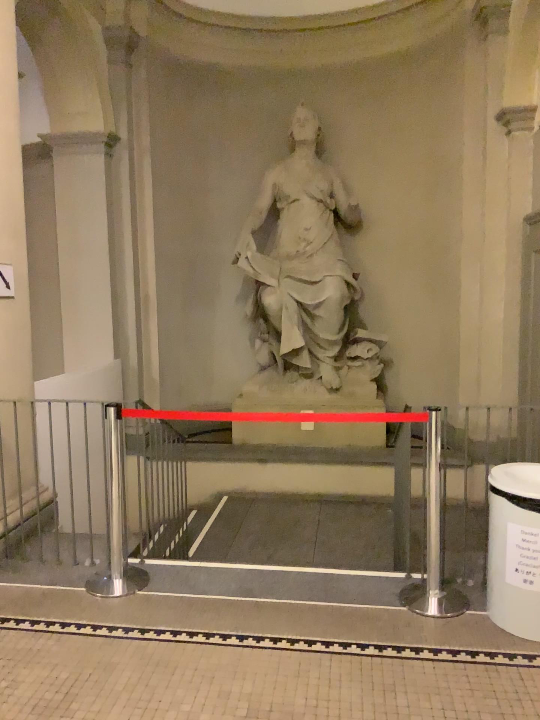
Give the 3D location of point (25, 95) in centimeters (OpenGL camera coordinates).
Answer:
(-170, 179, -416)

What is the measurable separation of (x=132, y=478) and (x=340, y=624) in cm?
150

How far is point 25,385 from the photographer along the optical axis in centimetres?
405

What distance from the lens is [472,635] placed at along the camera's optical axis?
2746 millimetres

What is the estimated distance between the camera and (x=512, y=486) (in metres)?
2.74

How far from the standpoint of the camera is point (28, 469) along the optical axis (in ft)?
12.9

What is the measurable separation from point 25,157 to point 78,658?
317 centimetres

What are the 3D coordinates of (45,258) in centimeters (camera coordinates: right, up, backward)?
(-164, 68, -437)

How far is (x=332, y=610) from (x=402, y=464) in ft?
2.92

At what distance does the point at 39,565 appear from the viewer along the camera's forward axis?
3479 mm

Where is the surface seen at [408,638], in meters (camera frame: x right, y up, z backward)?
(0.64, -1.31, -2.73)

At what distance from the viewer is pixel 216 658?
261 cm

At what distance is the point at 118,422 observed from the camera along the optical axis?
333 centimetres

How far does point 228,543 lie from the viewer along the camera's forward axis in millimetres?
4910

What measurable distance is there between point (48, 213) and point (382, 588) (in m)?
3.44

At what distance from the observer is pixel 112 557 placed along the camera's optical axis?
3.38 metres

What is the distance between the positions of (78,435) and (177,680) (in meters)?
1.56
